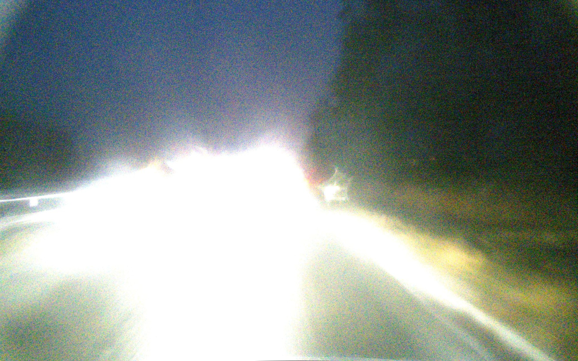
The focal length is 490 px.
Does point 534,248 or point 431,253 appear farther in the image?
point 534,248

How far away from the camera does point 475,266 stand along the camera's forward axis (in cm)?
684

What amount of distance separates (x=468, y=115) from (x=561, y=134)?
770 cm

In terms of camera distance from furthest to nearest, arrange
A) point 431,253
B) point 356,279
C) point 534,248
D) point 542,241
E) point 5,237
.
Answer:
point 5,237
point 542,241
point 534,248
point 431,253
point 356,279

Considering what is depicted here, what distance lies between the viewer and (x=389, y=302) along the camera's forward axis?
5996 millimetres

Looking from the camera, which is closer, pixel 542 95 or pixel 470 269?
pixel 470 269

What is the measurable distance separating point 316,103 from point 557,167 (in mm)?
47939

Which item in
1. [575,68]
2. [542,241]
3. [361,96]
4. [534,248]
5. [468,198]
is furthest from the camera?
[361,96]

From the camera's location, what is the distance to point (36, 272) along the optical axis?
7.71 m

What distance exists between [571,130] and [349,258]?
8131mm

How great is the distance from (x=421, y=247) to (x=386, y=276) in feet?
4.90

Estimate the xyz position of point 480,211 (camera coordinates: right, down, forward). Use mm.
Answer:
(6890, 1181, 17940)

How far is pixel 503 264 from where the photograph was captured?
7.18 m

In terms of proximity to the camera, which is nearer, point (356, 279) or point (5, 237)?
point (356, 279)

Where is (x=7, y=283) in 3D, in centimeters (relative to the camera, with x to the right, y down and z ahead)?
(-416, 146, 706)

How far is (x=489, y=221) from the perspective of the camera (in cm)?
1570

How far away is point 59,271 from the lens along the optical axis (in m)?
7.78

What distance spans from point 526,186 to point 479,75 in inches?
309

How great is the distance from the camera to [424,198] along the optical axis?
77.3ft

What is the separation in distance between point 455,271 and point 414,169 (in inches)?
813

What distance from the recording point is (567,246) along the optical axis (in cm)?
999

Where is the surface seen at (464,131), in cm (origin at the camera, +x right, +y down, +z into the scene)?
(736, -189, 2089)

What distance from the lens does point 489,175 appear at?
17411 millimetres
